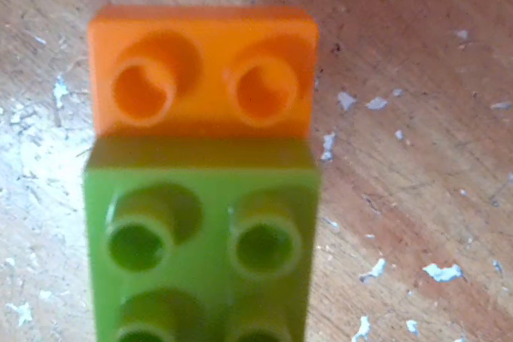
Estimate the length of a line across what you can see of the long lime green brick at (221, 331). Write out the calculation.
Real span: about 3.2 cm
Edge pixels: (96, 331), (303, 331)
Apparent span = 303 - 96 = 207 px
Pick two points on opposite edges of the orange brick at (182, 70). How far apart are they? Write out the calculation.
Real span: about 3.2 cm
Edge pixels: (92, 70), (314, 72)
Apparent span = sqrt((314 - 92)^2 + (72 - 70)^2) = 222 px
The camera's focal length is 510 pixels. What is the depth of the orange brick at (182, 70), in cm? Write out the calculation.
Depth = focal length * real span / apparent span = 510 * 3.2 / 222 = 7.4 cm
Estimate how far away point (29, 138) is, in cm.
13.4
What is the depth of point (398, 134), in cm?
13.2
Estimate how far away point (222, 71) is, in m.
0.072
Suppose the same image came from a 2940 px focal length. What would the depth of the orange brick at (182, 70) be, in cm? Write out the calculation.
Depth = focal length * real span / apparent span = 2940 * 3.2 / 222 = 42.4 cm
